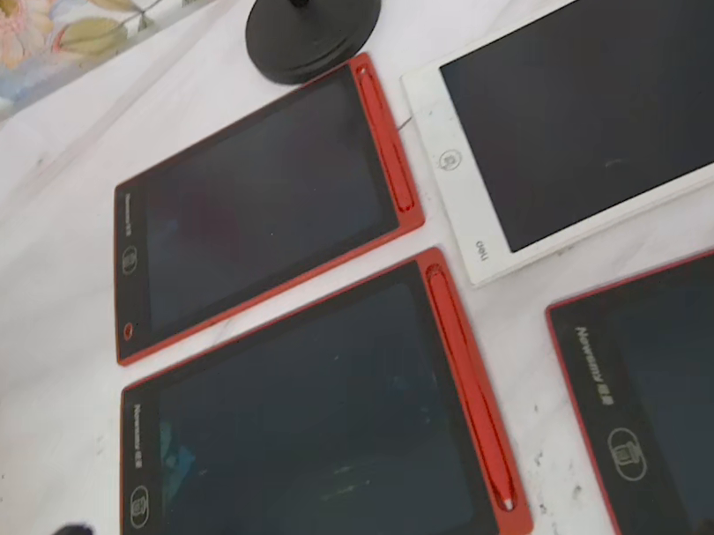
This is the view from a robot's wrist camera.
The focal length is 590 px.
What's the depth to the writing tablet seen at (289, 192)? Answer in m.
About 0.400 metres.
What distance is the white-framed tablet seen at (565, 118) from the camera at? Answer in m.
About 0.347 metres.
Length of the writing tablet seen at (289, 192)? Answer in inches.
About 8.8 inches.
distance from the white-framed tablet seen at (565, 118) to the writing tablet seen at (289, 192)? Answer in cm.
About 18.2 centimetres.
